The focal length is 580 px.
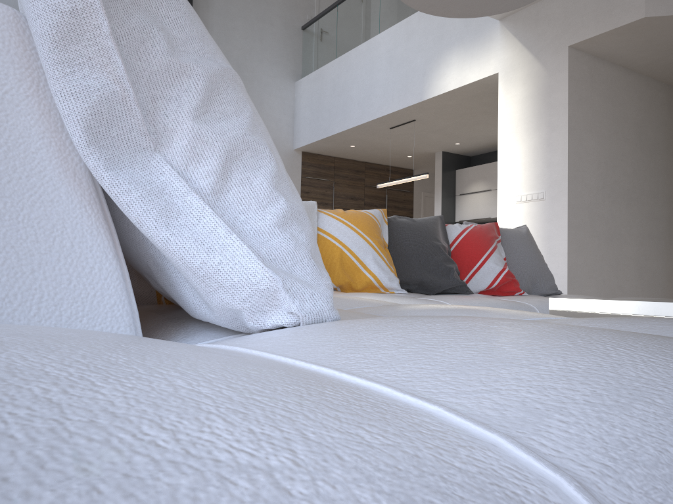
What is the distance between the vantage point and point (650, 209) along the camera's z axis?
545 centimetres

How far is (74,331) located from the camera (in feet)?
1.07

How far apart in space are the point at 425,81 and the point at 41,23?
623cm

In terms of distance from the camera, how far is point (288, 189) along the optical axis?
0.65 m

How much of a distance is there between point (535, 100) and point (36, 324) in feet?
17.1

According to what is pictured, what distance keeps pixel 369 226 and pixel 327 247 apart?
24 centimetres

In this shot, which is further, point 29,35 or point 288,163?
point 288,163

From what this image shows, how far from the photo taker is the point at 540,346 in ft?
1.14

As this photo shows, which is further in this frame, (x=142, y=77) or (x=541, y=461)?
(x=142, y=77)

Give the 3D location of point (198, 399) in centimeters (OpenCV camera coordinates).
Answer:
(-5, 5, 19)

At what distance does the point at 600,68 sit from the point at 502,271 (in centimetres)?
315

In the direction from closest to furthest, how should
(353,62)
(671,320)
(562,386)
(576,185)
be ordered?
(562,386)
(671,320)
(576,185)
(353,62)

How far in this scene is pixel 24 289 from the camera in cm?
51

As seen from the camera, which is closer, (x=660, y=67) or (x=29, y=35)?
(x=29, y=35)

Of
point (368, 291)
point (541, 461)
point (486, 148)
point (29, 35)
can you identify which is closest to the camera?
point (541, 461)

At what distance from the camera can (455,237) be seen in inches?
116

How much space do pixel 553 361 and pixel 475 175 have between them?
850 centimetres

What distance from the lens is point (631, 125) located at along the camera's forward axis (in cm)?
532

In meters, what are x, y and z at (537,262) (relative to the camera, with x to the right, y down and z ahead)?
(1.10, 0.06, 3.19)

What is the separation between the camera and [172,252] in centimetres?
54

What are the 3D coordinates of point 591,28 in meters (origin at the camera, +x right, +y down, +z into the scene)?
(2.05, -1.80, 4.68)

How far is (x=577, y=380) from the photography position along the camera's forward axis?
0.91 feet

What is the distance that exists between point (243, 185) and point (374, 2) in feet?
24.7
